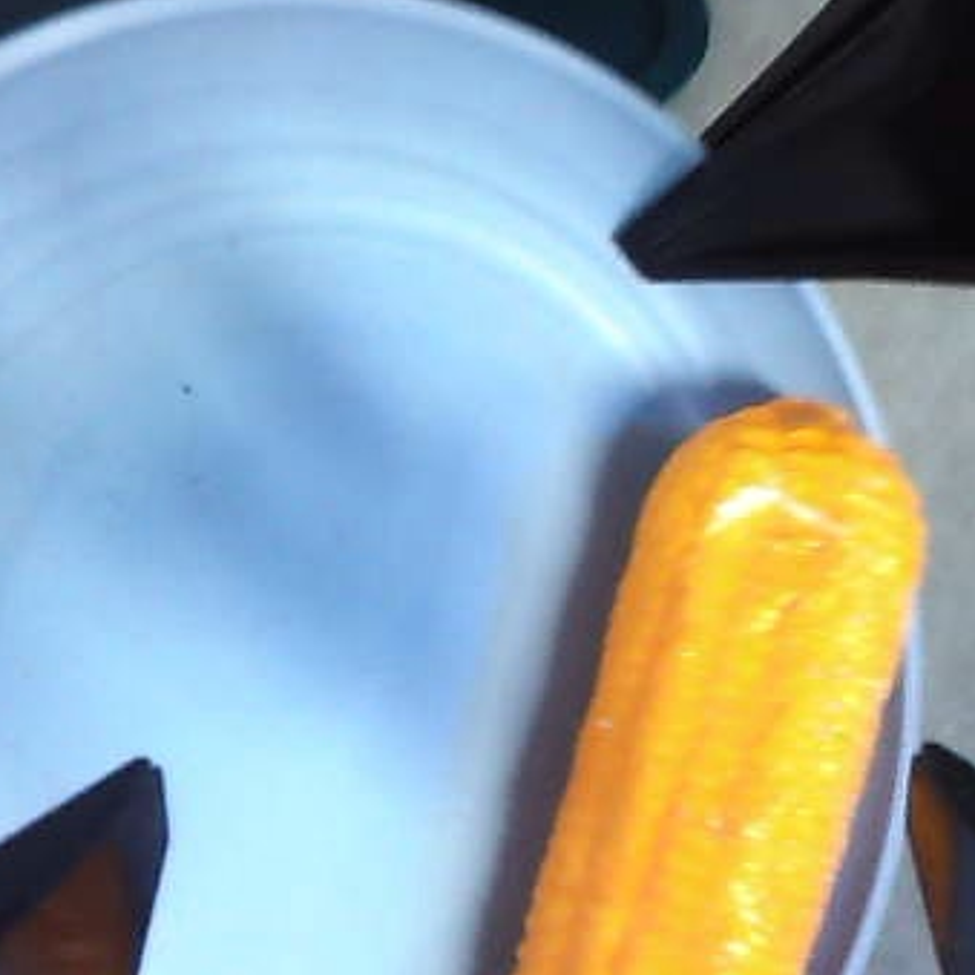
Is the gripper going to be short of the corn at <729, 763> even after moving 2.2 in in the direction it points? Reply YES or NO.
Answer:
YES
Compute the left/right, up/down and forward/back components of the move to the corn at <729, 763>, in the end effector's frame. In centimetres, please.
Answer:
3.0 cm to the right; 5.1 cm down; 8.3 cm forward
